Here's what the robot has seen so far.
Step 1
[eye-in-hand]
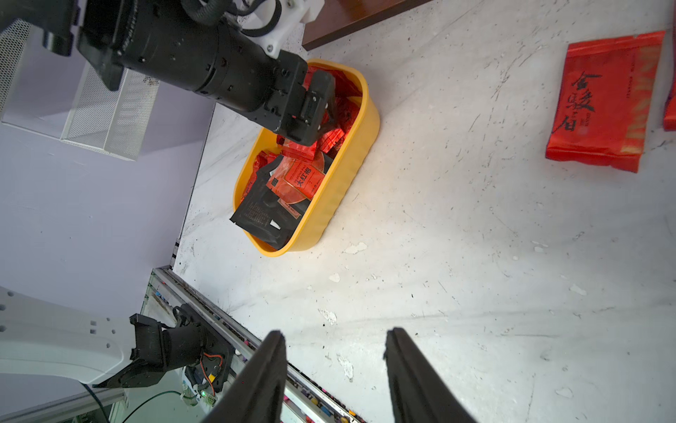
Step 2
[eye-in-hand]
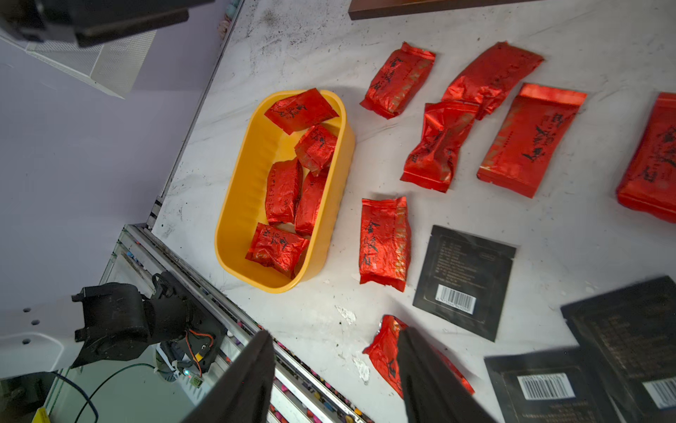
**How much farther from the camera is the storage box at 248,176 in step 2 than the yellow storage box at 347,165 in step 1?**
2.9 inches.

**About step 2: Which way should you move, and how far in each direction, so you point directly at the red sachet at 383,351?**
2.1 inches right / 6.0 inches down.

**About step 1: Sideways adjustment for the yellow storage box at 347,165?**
0.6 inches right.

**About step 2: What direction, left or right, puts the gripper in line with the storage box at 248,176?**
Left.

